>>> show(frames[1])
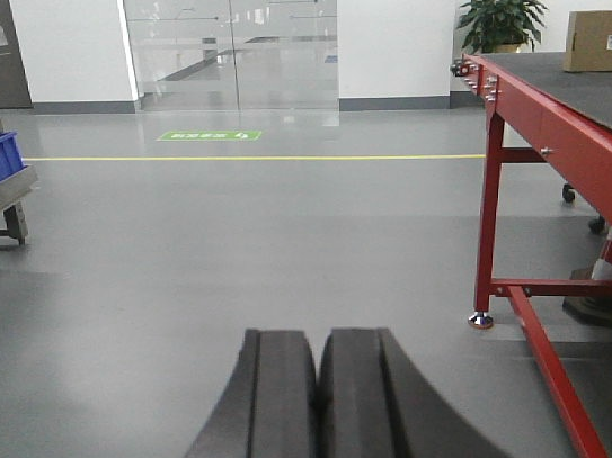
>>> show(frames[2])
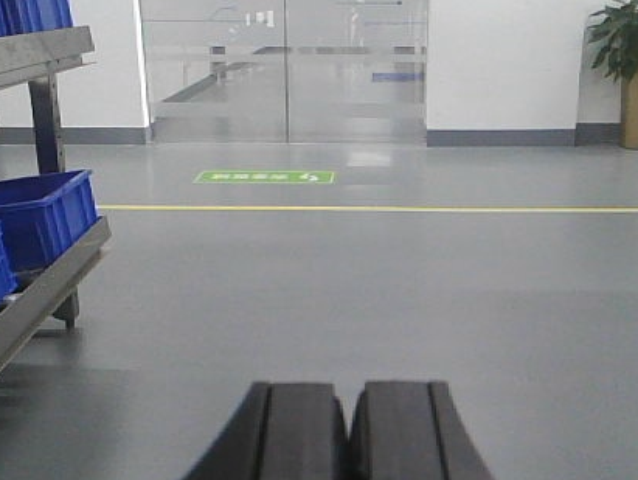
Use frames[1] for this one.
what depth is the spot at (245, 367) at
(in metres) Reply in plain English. The camera is 0.11 m from the spot at (245, 367).
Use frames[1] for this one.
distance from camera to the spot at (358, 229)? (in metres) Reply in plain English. Estimated at 2.52 m.
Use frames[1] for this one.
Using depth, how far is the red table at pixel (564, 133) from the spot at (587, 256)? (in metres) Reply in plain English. I'd say 1.37 m.
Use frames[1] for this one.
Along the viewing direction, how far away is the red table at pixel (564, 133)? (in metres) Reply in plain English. Maybe 1.01 m.
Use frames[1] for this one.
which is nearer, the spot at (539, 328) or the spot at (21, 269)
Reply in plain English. The spot at (539, 328) is nearer the lens.
